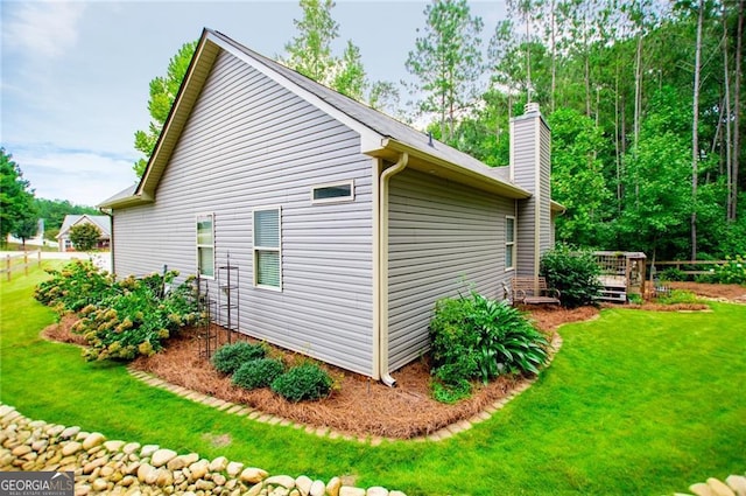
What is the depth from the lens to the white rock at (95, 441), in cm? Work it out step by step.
Edge pixels: (82, 445), (104, 437)
Physical size across the view ≈ 23.5 cm
Apparent size = √((104 − 82)² + (445 − 437)²) = 23 px
Focal length ≈ 310 px
Depth = focal length × physical size / apparent size = 310 × 23.5 / 23 = 316.7 cm
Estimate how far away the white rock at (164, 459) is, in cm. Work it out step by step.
Edge pixels: (151, 464), (171, 450)
Physical size across the view ≈ 22.5 cm
Apparent size = √((171 − 151)² + (464 − 450)²) = 24 px
Depth = focal length × physical size / apparent size = 310 × 22.5 / 24 = 290.6 cm
